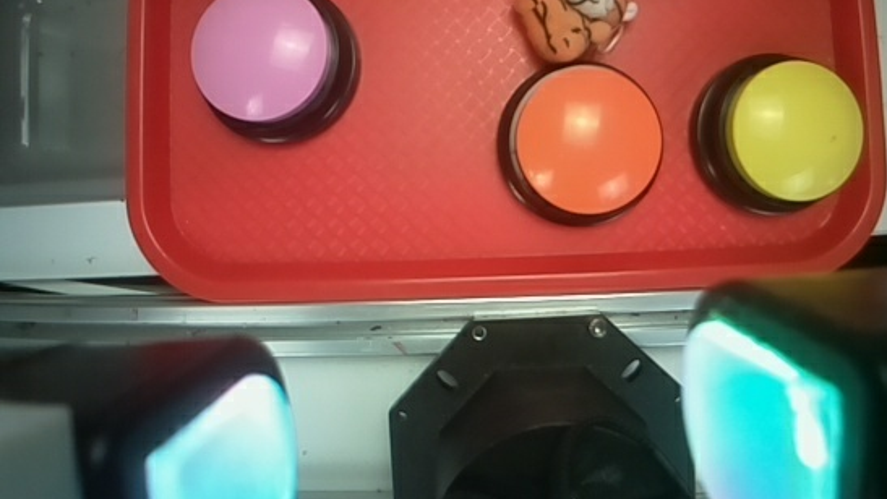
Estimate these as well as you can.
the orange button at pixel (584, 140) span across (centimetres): 7.1
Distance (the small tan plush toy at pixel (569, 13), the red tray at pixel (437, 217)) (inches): 4.9
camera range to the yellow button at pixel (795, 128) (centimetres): 25.6
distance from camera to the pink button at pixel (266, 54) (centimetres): 25.1
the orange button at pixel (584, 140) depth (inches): 10.2
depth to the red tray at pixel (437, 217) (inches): 11.2
